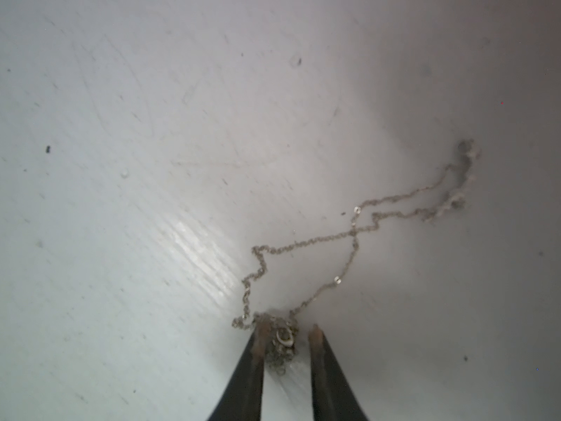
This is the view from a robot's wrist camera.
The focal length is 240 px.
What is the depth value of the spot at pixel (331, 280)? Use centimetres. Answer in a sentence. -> I'd estimate 9.1 cm.
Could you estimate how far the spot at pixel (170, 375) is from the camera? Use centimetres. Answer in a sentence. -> It's roughly 9.9 cm from the lens.
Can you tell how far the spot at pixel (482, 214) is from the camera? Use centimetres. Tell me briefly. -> About 8.5 cm.
